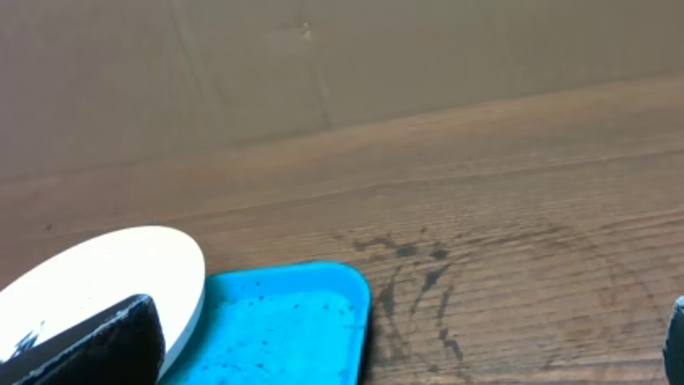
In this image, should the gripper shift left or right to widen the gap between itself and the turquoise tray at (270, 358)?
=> Right
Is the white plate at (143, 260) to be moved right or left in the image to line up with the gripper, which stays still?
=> Right
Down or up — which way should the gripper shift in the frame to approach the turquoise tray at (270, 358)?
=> Down
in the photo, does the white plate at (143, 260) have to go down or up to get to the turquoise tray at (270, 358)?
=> Down
